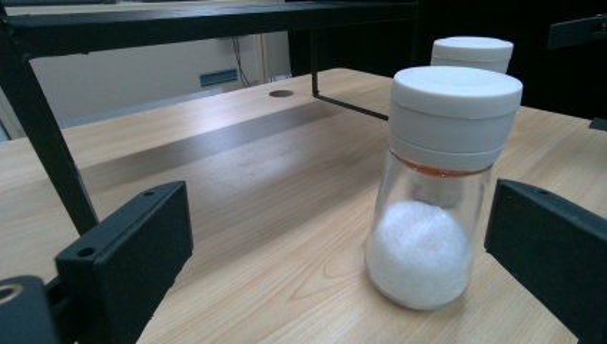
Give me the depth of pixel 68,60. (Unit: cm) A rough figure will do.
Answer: 123 centimeters
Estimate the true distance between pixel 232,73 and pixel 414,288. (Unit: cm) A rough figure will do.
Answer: 170 centimeters
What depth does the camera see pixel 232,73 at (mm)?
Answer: 1712 millimeters
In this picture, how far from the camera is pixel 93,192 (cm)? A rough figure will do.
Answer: 33 centimeters
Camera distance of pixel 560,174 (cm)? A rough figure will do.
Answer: 34 centimeters
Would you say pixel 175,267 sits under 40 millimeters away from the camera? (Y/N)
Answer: N
